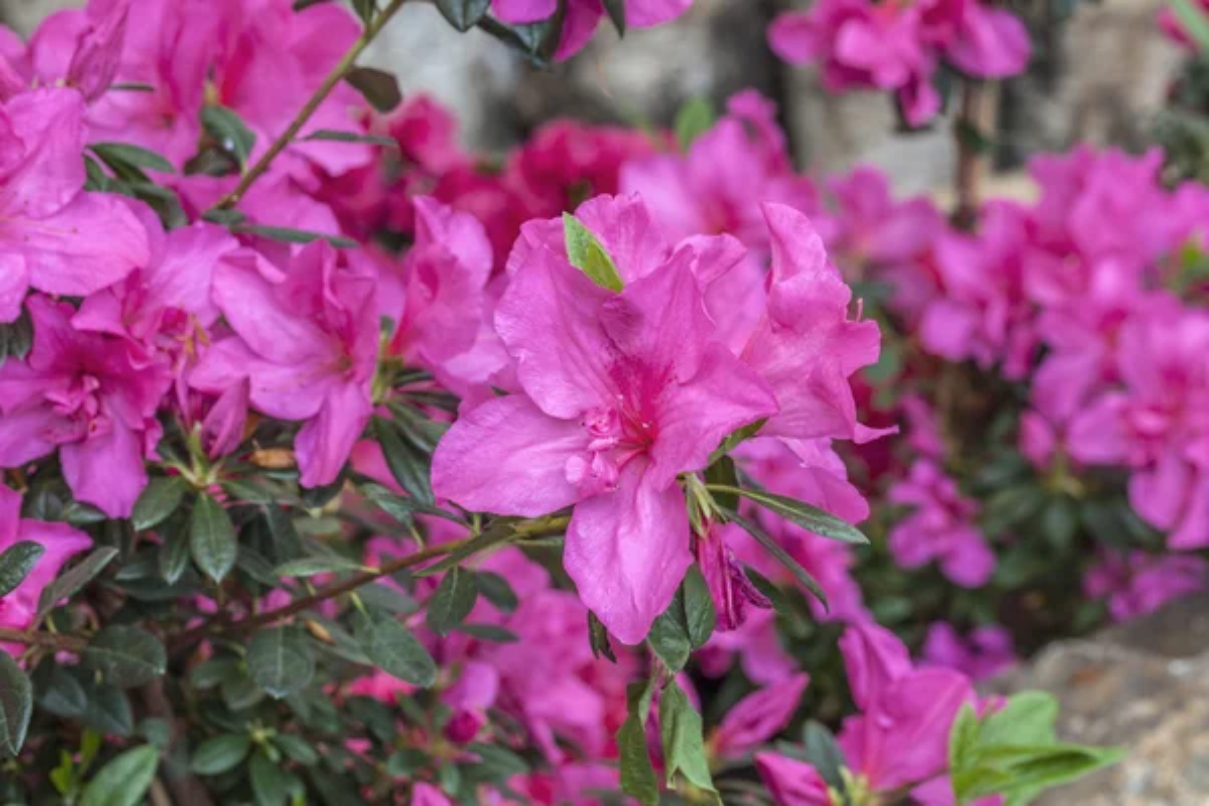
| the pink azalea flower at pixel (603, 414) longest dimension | 7 cm |
